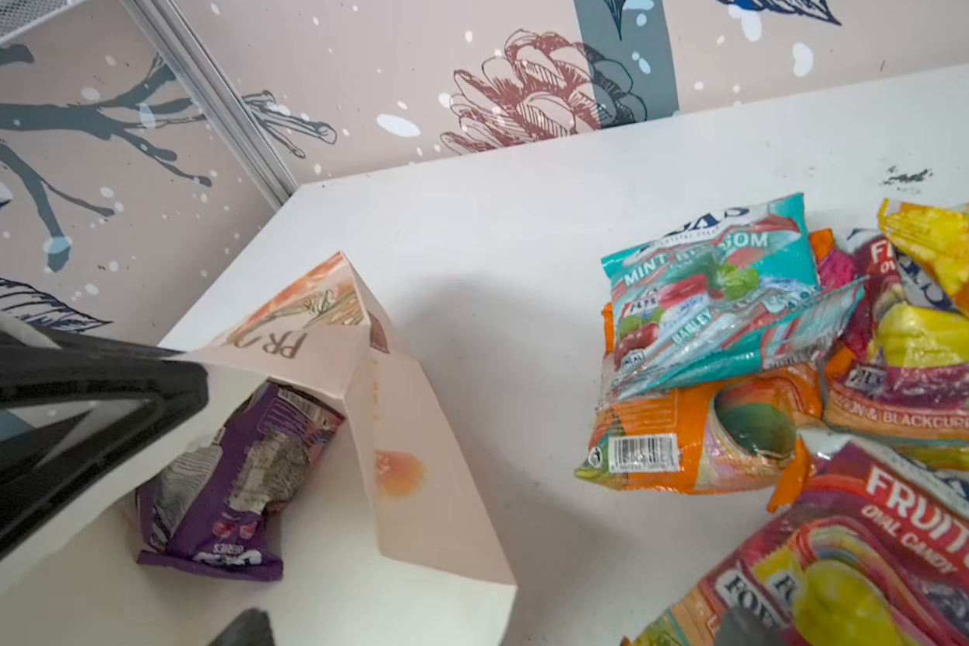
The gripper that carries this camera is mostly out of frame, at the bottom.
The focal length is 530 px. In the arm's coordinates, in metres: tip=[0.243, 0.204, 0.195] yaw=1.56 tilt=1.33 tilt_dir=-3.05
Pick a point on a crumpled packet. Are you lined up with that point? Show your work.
Crumpled packet: at (883, 584)
Spot straight below the gripper: below the image
Offset right in the image ≈ 0.098 m
Offset up in the image ≈ 0.045 m
Image right, in the arm's axes = (cos(yaw), sin(yaw)) = (cos(1.56), sin(1.56)) = (0.011, 1.000)
Image up, in the arm's axes = (-sin(yaw), cos(yaw)) = (-1.000, 0.011)
Move = offset right · image right + offset up · image up = 0.098 · (0.011, 1.000) + 0.045 · (-1.000, 0.011) = (-0.044, 0.098) m
Goal = tip + move = (0.243, 0.204) + (-0.044, 0.098) = (0.199, 0.302) m
Distance to move = √((-0.044)² + 0.098²) = 0.107 m
Lined up (within 0.02 m)? 0.107 ≥ 0.02, so no
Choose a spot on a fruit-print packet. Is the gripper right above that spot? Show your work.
Fruit-print packet: at (963, 366)
Spot straight below the gripper: below the image
Offset right in the image ≈ 0.164 m
Offset up in the image ≈ 0.118 m
Image right, in the arm's axes = (cos(yaw), sin(yaw)) = (cos(1.56), sin(1.56)) = (0.011, 1.000)
Image up, in the arm's axes = (-sin(yaw), cos(yaw)) = (-1.000, 0.011)
Move = offset right · image right + offset up · image up = 0.164 · (0.011, 1.000) + 0.118 · (-1.000, 0.011) = (-0.116, 0.165) m
Goal = tip + move = (0.243, 0.204) + (-0.116, 0.165) = (0.127, 0.369) m
Distance to move = √((-0.116)² + 0.165²) = 0.202 m
Lined up (within 0.02 m)? 0.202 ≥ 0.02, so no
